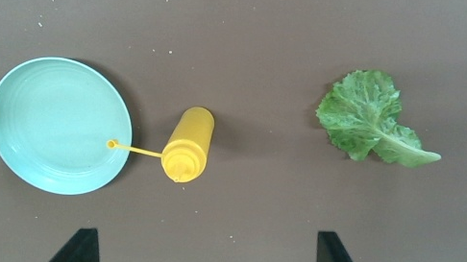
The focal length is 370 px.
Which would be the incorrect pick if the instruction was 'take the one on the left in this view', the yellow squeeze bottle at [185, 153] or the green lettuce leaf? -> the green lettuce leaf
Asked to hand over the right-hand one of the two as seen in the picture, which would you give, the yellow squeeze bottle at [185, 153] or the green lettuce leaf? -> the green lettuce leaf
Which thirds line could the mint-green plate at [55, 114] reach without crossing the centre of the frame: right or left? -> left
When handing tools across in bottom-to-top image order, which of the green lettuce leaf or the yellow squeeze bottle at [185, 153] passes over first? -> the yellow squeeze bottle
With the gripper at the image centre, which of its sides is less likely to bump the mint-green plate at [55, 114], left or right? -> right
